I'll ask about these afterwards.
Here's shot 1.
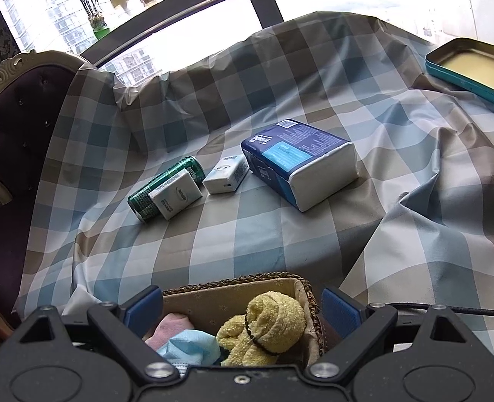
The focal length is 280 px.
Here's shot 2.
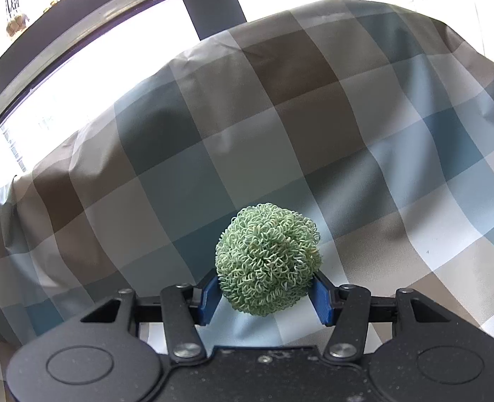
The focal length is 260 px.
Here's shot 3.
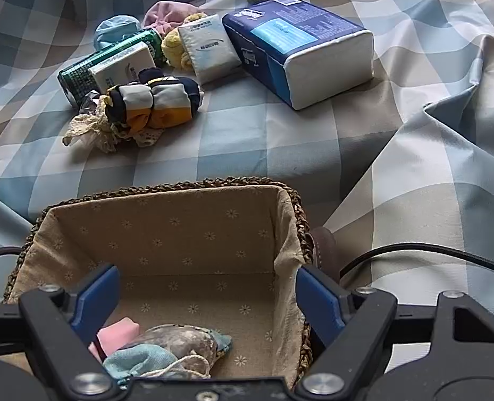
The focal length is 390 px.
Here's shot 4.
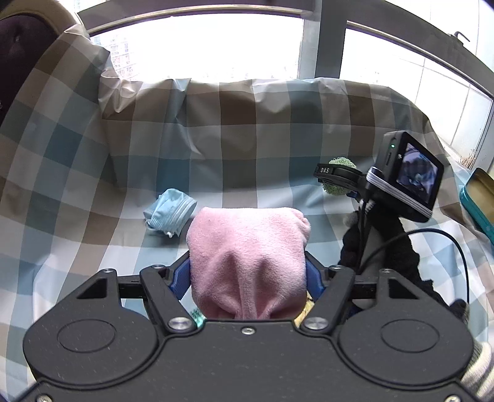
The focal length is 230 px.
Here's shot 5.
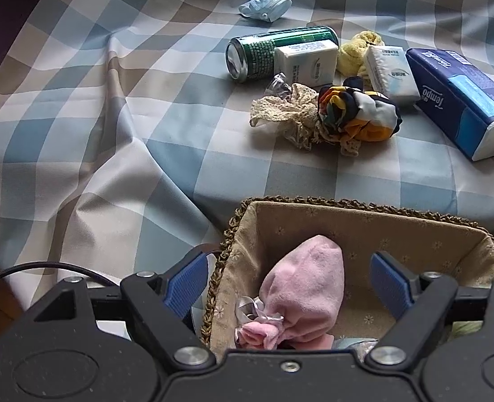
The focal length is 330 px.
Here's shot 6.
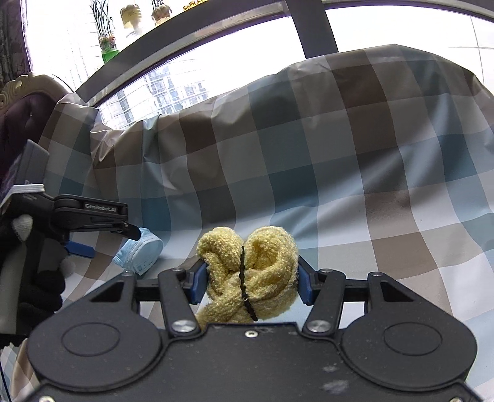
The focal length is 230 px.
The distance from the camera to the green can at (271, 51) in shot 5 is 0.37 m.
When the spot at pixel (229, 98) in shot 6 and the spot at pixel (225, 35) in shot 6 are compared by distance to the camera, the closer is the spot at pixel (229, 98) in shot 6.
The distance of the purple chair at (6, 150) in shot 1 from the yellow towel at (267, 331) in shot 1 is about 0.89 m.
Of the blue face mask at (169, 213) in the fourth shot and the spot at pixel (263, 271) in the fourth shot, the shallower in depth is the spot at pixel (263, 271) in the fourth shot.
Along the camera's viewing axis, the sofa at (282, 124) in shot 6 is 0.30 m out.
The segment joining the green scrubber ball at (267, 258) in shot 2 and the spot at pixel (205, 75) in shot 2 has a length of 0.17 m.
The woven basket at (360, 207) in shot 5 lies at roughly 0.27 m from the camera.
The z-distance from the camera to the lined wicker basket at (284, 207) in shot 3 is 0.29 m.
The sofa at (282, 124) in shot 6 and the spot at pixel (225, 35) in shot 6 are 0.40 m apart.
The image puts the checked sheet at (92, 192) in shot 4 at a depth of 0.36 m.
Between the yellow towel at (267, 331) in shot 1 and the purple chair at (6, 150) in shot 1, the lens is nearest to the yellow towel.
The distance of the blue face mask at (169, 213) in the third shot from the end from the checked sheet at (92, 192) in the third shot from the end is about 0.18 m.
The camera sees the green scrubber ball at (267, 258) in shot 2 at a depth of 0.11 m.
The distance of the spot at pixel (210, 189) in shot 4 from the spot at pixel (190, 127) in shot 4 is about 0.12 m.
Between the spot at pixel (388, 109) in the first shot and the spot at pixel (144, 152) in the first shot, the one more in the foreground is the spot at pixel (388, 109) in the first shot.
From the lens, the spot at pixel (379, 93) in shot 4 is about 0.41 m away.
